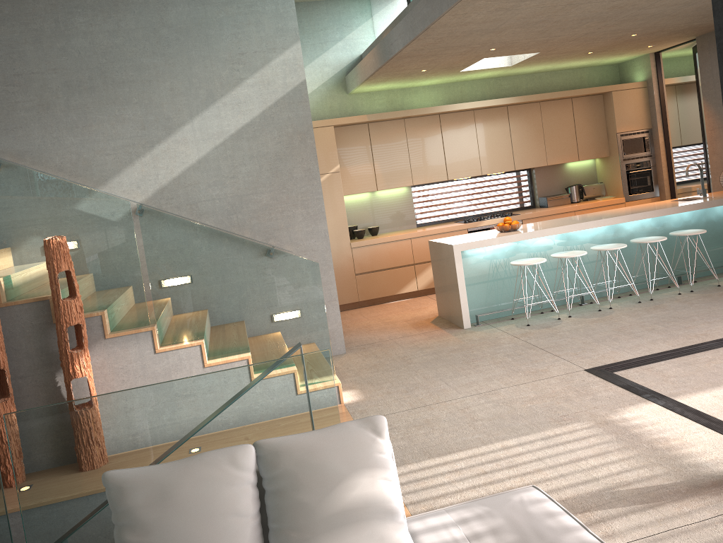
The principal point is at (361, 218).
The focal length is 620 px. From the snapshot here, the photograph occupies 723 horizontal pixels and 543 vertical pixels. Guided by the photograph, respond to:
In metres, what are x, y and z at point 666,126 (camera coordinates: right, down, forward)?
(4.52, -1.37, 9.23)

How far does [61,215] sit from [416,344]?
3476mm

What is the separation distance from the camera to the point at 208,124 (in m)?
5.96

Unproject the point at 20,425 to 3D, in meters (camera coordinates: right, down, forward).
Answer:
(-1.36, 0.83, 2.49)

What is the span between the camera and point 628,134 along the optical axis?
30.4ft

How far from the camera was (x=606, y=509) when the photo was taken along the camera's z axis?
9.66 feet

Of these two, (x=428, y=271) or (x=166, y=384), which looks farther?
(x=428, y=271)

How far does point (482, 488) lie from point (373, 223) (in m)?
5.96

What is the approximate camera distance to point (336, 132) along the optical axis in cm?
853

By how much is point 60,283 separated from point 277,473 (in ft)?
10.1

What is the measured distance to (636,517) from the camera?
2.85 metres

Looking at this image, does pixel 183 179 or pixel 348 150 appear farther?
pixel 348 150

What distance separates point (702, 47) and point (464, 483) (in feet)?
23.6

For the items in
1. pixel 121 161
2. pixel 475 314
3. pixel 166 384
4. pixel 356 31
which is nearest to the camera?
pixel 166 384

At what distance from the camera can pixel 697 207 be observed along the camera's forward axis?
23.5 feet

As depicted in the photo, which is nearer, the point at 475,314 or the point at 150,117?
the point at 150,117

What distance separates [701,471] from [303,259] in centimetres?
292

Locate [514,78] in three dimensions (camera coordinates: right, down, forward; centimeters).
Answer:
(233, -213, 950)

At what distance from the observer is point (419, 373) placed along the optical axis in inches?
210

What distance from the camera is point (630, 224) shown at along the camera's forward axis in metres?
7.17

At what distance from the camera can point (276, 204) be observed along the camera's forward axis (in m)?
6.12

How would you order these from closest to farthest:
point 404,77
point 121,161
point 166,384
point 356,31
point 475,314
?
point 166,384 → point 121,161 → point 475,314 → point 404,77 → point 356,31

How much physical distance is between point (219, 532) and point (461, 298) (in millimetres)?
4845
